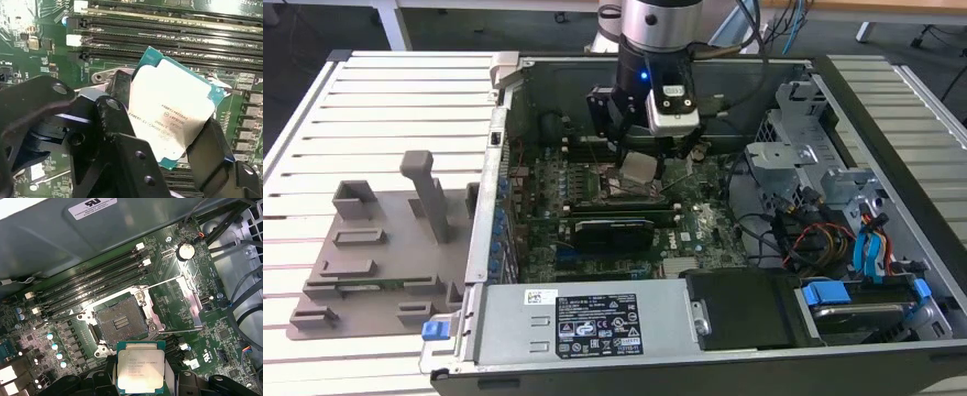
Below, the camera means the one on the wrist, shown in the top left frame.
How far away from the viewer does the cpu at x=169, y=115 sit?
1) 14.6 cm
2) 9.5 cm
3) 6.2 cm
1
Work out how far the spot at pixel x=204, y=16 is from the camera's viewpoint.
1) 19.9 cm
2) 36.5 cm
1
Estimate the distance from the camera to the spot at pixel x=98, y=137.
1) 2.8 cm
2) 5.3 cm
3) 10.3 cm
3
What distance is the spot at pixel x=26, y=86 from the camera at?
1) 5.0 cm
2) 2.5 cm
3) 9.8 cm
3
Of the spot at pixel x=92, y=114 and the spot at pixel x=163, y=51, which sits deeper in the scene?
1) the spot at pixel x=163, y=51
2) the spot at pixel x=92, y=114
1
depth from camera for the spot at pixel x=16, y=156
1) 9.5 cm
2) 14.1 cm
3) 6.4 cm
1
How much distance lies between the cpu at x=169, y=115 and the spot at pixel x=163, y=51, point to point?
1) 7.4 cm
2) 3.4 cm
1
Estimate depth: the spot at pixel x=121, y=6.
1) 12.8 cm
2) 19.8 cm
2
